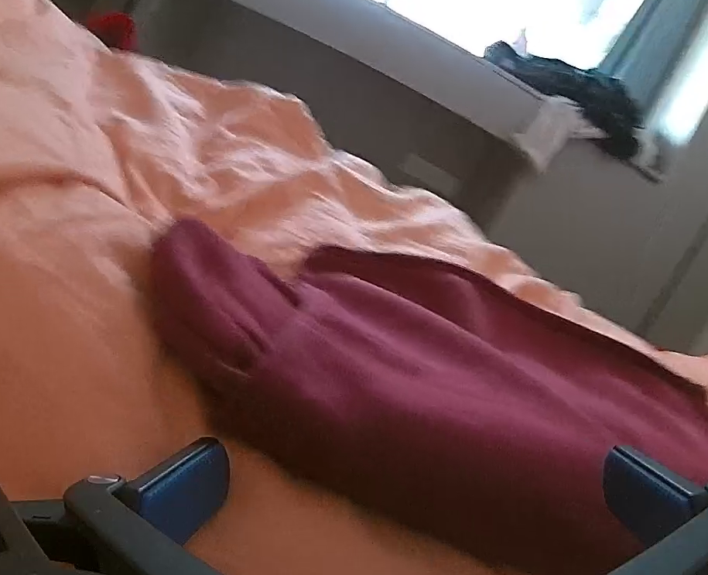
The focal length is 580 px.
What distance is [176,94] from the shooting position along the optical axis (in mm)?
690

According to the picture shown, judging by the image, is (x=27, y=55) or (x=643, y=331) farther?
(x=643, y=331)

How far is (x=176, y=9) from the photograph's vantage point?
72.10 inches

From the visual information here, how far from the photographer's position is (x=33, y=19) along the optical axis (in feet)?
2.054

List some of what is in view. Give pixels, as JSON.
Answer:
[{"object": "dark red knit garment", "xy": [433, 388]}]

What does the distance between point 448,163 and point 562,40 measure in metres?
0.879

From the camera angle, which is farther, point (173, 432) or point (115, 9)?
point (115, 9)

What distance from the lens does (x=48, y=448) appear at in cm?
12.5

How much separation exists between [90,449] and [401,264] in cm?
29.2

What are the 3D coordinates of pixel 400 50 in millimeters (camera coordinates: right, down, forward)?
(134, -758, 1750)

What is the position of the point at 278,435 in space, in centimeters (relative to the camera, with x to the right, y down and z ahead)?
(-2.3, 4.3, 16.8)

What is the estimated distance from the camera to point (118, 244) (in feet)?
0.641

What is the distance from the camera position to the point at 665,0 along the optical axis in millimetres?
2037

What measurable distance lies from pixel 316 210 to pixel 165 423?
0.397m

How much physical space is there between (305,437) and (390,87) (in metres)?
2.256

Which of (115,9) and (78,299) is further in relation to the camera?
(115,9)

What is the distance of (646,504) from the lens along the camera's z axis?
109mm

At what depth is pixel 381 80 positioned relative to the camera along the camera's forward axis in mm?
2245
